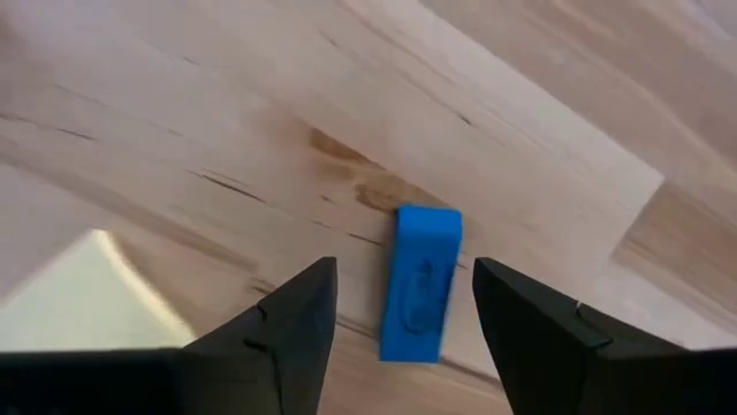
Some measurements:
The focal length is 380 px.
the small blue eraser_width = 0.02 meters
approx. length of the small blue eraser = 0.05 meters
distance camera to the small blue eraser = 0.11 meters
